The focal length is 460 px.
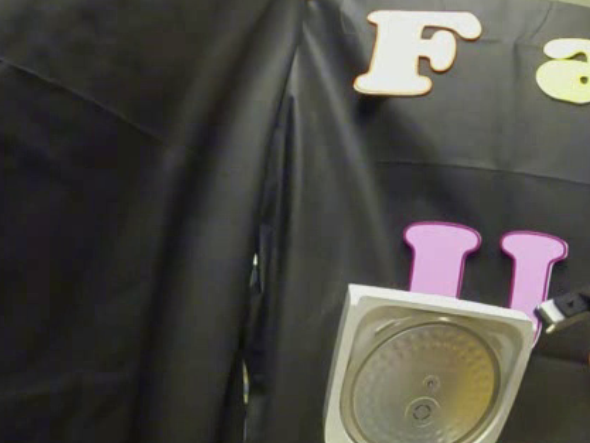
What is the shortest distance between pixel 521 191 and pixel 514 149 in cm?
10.4

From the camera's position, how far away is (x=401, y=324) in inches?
18.21

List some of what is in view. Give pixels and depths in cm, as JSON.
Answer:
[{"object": "raised lid", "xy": [423, 387], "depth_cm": 47.2}]

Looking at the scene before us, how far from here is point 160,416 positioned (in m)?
0.64

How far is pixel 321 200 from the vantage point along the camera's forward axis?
900 millimetres

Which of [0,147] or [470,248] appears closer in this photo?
[0,147]

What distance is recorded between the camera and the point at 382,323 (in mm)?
460

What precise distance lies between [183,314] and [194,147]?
308 millimetres

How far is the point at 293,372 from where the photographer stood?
0.81 meters

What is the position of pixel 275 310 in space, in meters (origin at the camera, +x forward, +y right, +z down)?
(0.839, -0.038, 0.191)

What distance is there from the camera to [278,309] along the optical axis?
83.7 cm

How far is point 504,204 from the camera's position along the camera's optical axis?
82.4cm

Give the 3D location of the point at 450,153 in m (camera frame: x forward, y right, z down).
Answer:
(0.887, 0.313, -0.170)

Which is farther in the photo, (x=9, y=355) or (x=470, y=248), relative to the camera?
(x=470, y=248)

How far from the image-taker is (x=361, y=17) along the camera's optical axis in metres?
1.03

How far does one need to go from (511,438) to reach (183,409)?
62.0cm

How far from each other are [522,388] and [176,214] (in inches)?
28.16

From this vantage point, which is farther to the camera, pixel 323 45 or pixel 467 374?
pixel 323 45
